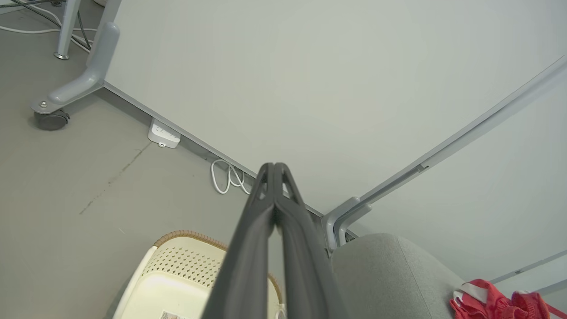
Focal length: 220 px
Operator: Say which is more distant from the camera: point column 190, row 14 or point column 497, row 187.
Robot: Point column 497, row 187
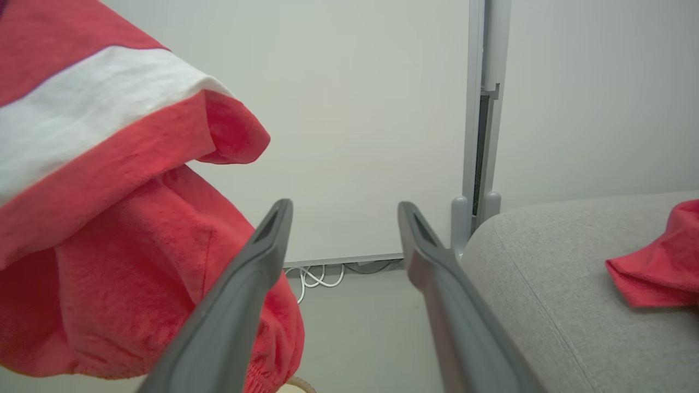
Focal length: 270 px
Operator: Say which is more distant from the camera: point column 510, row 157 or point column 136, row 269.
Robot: Point column 510, row 157
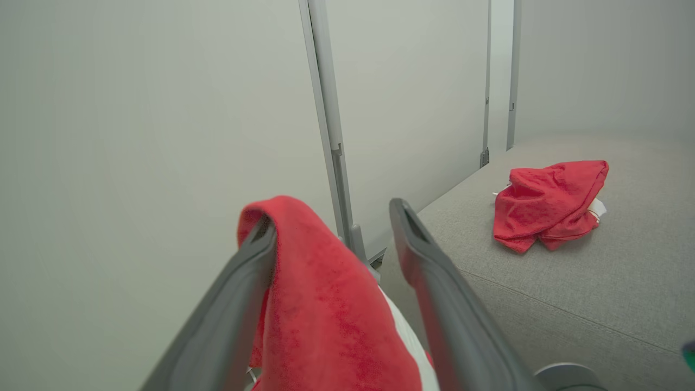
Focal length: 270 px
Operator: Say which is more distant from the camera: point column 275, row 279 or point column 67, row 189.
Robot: Point column 67, row 189
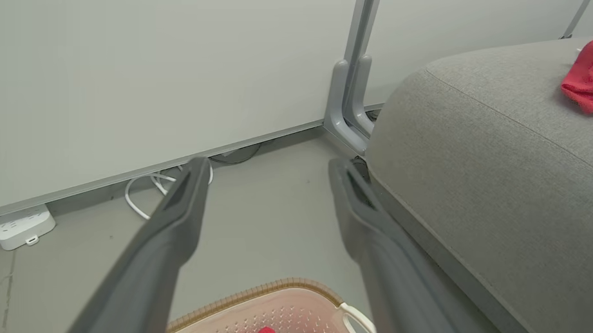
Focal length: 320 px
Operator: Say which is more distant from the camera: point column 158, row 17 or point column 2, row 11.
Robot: Point column 158, row 17
